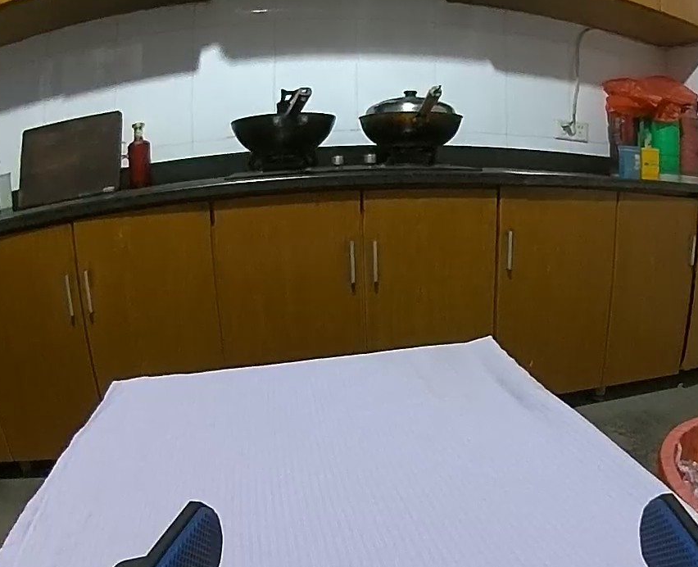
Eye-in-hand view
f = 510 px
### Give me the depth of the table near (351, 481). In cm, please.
42.0

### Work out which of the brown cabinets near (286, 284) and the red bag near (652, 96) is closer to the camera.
brown cabinets

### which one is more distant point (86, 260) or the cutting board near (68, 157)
cutting board near (68, 157)

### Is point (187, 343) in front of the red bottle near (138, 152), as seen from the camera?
Yes.

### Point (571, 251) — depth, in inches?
55.2

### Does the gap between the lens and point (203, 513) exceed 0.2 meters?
No.

